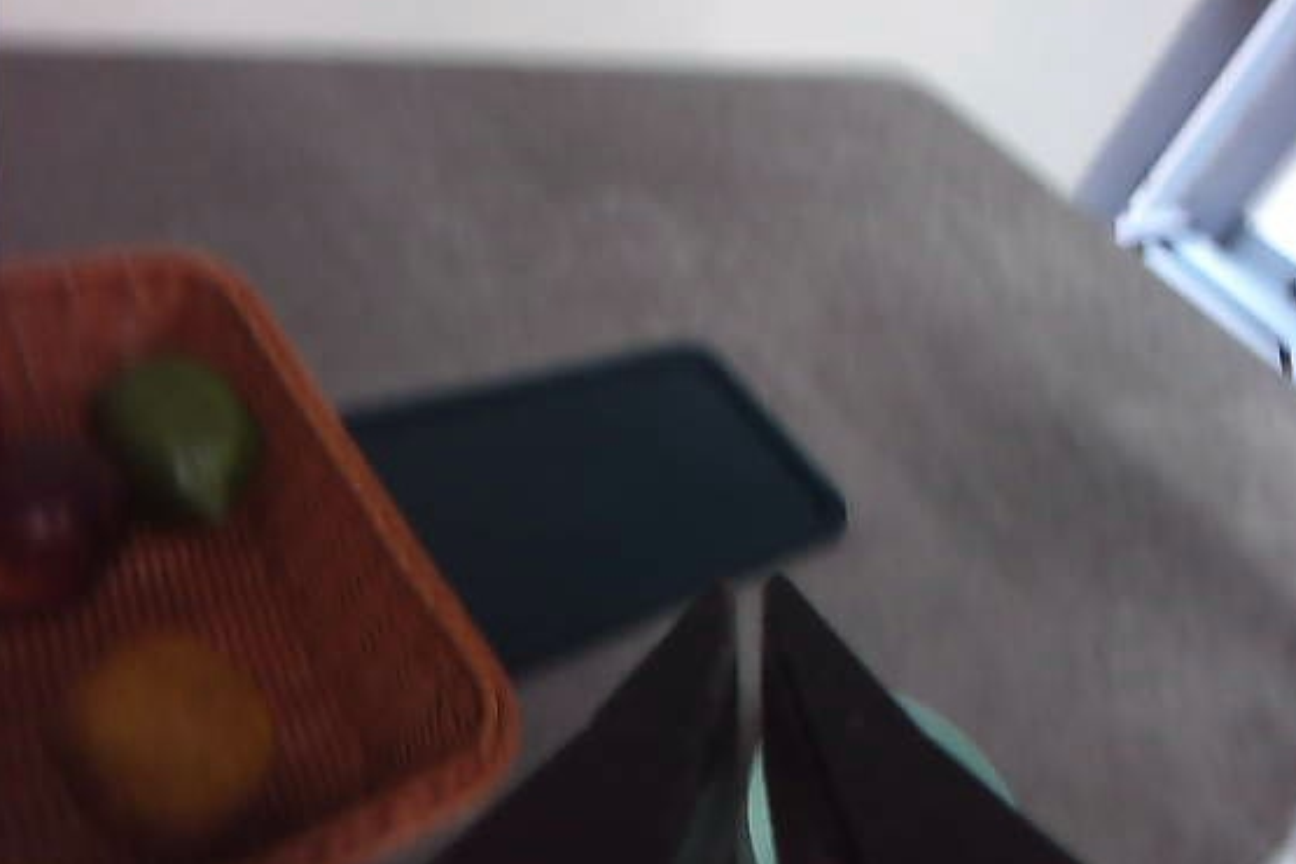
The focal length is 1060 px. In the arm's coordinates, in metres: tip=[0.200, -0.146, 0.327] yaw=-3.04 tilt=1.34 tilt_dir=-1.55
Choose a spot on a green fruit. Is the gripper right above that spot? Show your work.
Green fruit: pixel (176, 423)
Going straight down, the gripper lands: below the picture
Offset right in the picture ≈ -0.160 m
Offset up in the picture ≈ 0.238 m
Picture right, in the arm's axes = (cos(yaw), sin(yaw)) = (cos(-3.04), sin(-3.04)) = (-0.995, -0.101)
Picture up, in the arm's axes = (-sin(yaw), cos(yaw)) = (0.101, -0.995)
Move = offset right × picture right + offset up × picture up = -0.160 × (-0.995, -0.101) + 0.238 × (0.101, -0.995) = (0.183, -0.221) m
Target = tip + move = (0.200, -0.146) + (0.183, -0.221) = (0.383, -0.367) m
Distance to move = √(0.183² + (-0.221)²) = 0.287 m
Lined up (within 0.02 m)? 0.287 ≥ 0.02, so no
